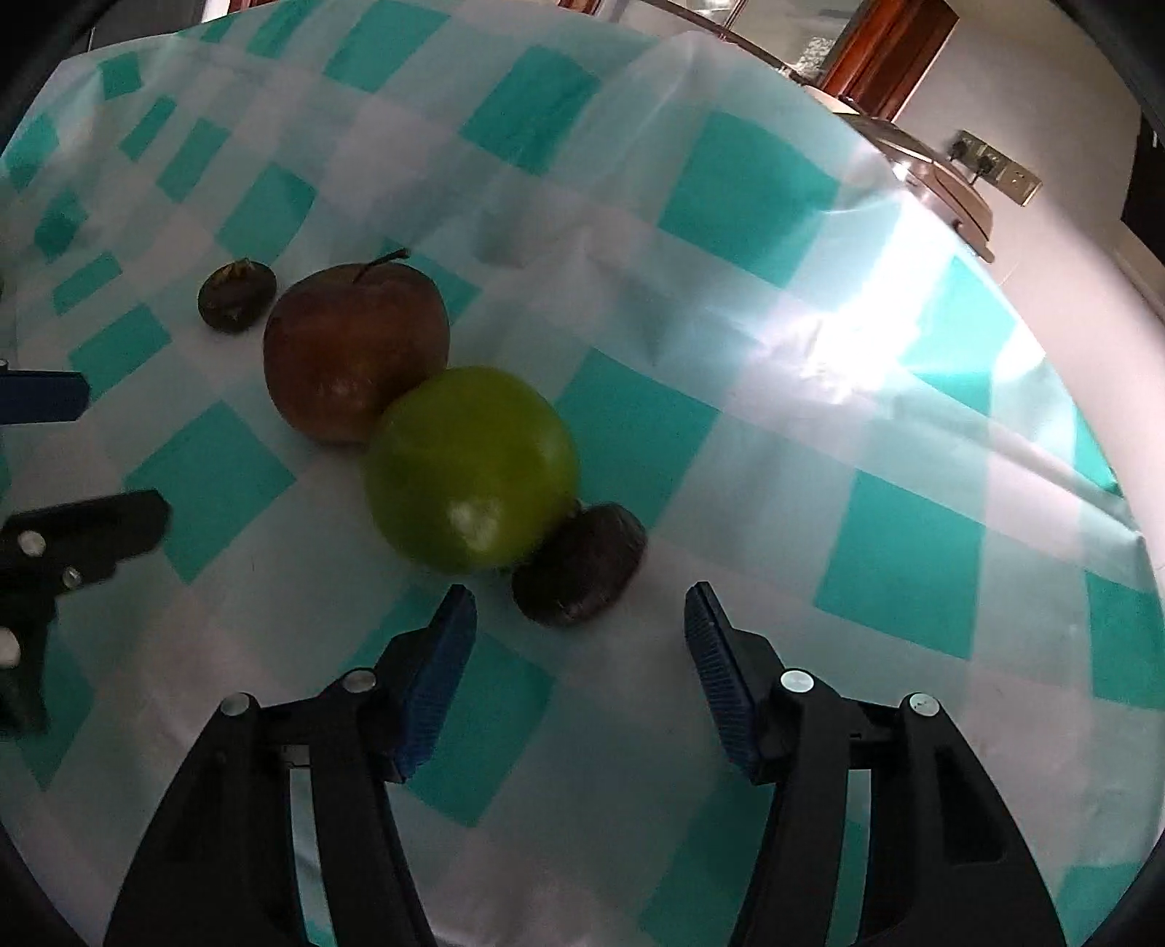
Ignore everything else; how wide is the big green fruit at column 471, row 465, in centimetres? 5.6 cm
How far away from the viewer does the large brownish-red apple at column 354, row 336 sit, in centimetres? 11.2 cm
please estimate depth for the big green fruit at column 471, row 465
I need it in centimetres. 10.5 cm
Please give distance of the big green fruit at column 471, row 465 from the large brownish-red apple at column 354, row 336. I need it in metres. 0.055 m
